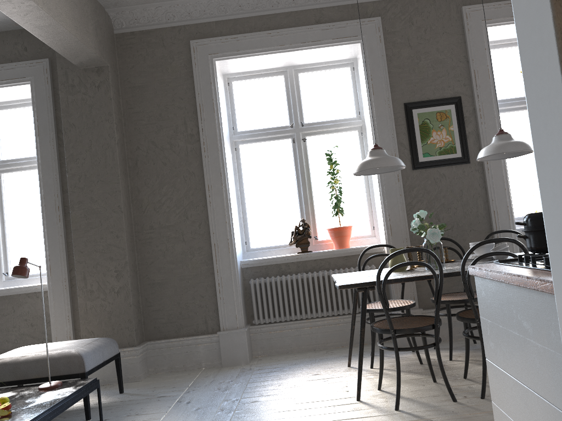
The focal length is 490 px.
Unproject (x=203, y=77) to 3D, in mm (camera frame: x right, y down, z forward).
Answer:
(-904, -1220, 4455)

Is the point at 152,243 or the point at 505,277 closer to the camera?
the point at 505,277

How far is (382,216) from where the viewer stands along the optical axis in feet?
14.3

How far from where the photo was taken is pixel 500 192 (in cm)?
433

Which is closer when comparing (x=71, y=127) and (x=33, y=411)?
(x=33, y=411)

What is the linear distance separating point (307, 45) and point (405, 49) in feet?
2.96

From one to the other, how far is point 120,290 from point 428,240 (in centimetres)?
264

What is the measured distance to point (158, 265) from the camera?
14.4 feet

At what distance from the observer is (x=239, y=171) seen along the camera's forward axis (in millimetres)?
4828

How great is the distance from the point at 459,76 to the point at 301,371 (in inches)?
116

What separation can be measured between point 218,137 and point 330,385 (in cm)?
235

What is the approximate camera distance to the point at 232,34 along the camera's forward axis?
4.50 m

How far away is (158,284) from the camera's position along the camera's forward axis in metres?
4.39

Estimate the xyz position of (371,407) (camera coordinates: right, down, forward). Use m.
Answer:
(0.41, 1.17, 2.88)

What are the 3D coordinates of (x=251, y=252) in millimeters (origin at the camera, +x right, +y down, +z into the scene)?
(-497, 416, 4749)

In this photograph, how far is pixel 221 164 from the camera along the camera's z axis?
174 inches

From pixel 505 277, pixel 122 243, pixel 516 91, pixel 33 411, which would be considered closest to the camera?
pixel 505 277

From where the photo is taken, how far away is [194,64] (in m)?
4.46

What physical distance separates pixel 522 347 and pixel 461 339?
2.92m

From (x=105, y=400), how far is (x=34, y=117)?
262 centimetres

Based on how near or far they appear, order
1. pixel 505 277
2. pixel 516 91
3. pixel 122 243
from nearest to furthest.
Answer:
pixel 505 277 < pixel 122 243 < pixel 516 91

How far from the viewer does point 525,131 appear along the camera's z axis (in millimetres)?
8341
